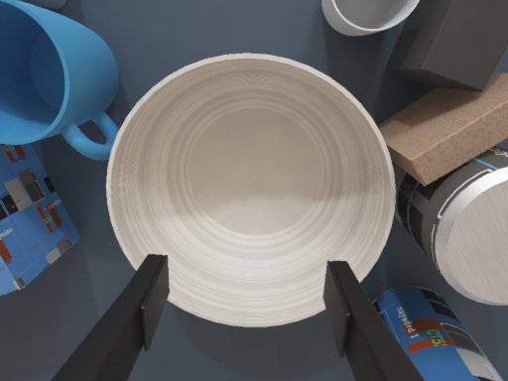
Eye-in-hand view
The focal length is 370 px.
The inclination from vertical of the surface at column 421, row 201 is 0°.
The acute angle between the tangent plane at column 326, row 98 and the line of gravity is 23°.
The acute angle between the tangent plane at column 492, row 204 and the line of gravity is 90°.
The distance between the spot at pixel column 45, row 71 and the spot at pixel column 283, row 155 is 183 millimeters.
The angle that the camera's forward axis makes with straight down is 18°.
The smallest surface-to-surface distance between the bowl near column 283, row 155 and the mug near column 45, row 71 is 9 millimeters.
